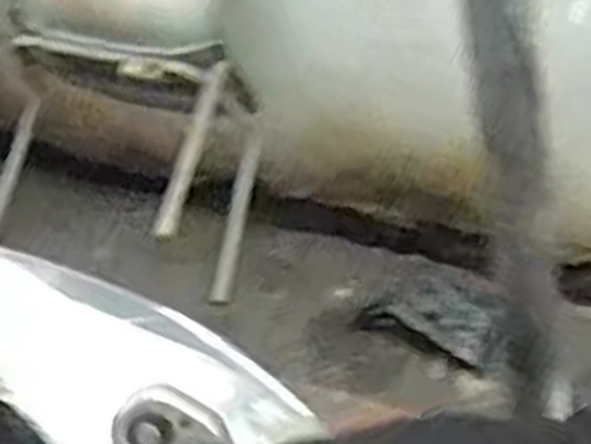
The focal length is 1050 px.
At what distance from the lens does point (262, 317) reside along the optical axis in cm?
204.9

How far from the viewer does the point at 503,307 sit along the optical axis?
2.034 metres

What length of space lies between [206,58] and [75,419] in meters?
1.389

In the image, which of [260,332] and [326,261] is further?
[326,261]

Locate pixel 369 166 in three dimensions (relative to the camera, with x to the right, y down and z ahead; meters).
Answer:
(0.165, -0.123, 2.364)

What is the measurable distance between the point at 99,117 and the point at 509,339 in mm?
1050

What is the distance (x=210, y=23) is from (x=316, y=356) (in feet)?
2.189

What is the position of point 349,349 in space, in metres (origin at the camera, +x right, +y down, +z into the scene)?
(0.105, 0.248, 2.033)

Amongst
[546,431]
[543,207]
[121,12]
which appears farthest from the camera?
[543,207]

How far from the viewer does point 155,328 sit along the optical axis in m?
0.678

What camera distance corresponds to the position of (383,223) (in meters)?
2.436

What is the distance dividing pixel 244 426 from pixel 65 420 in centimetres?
12.0

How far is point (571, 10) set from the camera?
6.417ft

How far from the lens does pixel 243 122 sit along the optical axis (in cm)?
208.9

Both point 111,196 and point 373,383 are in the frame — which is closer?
point 373,383

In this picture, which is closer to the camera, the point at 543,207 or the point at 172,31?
the point at 172,31

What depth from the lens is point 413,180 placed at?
2.359 metres

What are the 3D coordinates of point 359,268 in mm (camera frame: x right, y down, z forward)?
(140, 102, 2300)

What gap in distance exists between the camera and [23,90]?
237.2cm

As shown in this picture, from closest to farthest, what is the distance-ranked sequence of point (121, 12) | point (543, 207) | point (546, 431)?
point (546, 431), point (121, 12), point (543, 207)

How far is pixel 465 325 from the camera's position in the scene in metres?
2.000

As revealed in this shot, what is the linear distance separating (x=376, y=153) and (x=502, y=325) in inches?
20.84

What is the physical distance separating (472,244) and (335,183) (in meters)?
0.340
